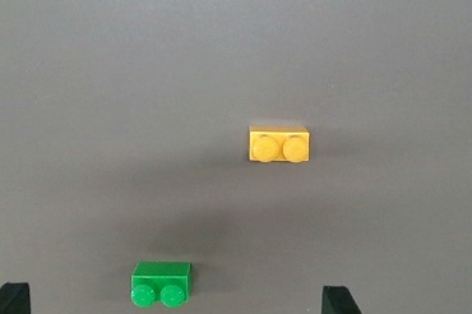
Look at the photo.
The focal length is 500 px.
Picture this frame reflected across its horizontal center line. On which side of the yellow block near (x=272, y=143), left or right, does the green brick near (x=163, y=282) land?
Left.

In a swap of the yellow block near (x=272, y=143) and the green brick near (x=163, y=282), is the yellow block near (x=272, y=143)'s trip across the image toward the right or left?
Left.

